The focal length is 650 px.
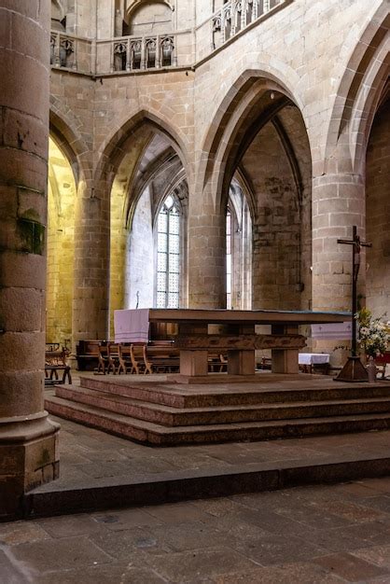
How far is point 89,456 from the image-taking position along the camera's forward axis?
503 cm

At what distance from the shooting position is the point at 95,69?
16.4 m

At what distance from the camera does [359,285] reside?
11000mm

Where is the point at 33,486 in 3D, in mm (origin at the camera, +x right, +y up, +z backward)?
(-952, -1145, -3836)

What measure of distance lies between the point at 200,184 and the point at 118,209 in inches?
213

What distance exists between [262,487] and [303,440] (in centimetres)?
158

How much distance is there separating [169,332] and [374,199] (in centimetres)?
809

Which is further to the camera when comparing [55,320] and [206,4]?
[55,320]

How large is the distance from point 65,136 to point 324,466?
13.3 metres

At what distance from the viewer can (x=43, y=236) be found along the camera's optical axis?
411 cm

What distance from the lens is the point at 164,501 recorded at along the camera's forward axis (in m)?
4.11

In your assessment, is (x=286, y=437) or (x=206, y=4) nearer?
(x=286, y=437)

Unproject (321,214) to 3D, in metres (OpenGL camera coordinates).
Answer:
(2.18, 1.34, -11.23)

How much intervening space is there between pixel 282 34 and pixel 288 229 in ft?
24.7

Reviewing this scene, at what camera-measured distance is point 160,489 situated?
4.09 meters

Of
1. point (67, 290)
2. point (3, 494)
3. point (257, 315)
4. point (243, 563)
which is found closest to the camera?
point (243, 563)

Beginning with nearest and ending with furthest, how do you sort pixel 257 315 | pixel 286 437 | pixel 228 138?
pixel 286 437 < pixel 257 315 < pixel 228 138

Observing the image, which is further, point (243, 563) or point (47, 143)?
point (47, 143)

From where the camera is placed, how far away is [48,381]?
11.3 metres

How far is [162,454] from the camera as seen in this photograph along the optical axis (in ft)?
16.9

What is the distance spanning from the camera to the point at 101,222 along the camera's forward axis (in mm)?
16359

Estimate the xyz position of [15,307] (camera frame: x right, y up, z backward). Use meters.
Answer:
(-1.07, -0.09, -3.87)

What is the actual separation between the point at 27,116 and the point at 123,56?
44.6 ft
